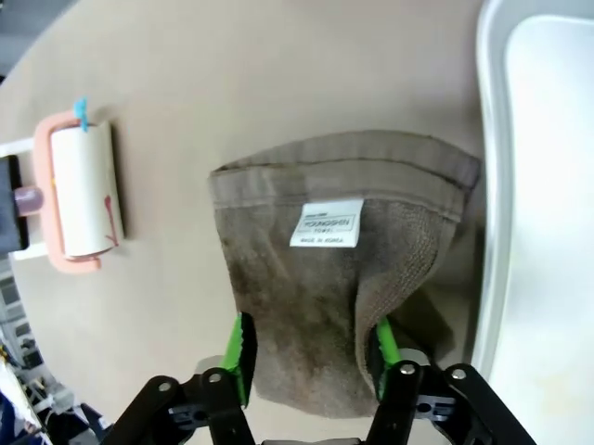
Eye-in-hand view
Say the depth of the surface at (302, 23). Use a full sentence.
The distance between the lens and the surface at (302, 23) is 6.8in.
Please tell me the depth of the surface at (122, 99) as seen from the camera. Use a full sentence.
The camera is separated from the surface at (122, 99) by 9.8in.
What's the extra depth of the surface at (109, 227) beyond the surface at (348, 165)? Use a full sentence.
Seen from the camera, the surface at (109, 227) lies further off than the surface at (348, 165) by about 4.1in.
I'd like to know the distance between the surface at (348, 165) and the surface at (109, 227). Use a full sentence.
Measured in 3D, the distance from the surface at (348, 165) to the surface at (109, 227) is 8.3in.
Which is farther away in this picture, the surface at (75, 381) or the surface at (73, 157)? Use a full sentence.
Checking the surface at (75, 381) against the surface at (73, 157), the farther from the camera turns out to be the surface at (75, 381).
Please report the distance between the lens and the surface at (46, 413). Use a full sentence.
The surface at (46, 413) sits 57.4in from the camera.
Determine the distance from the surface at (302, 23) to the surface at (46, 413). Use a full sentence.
From the surface at (302, 23) to the surface at (46, 413) it is 93.8in.
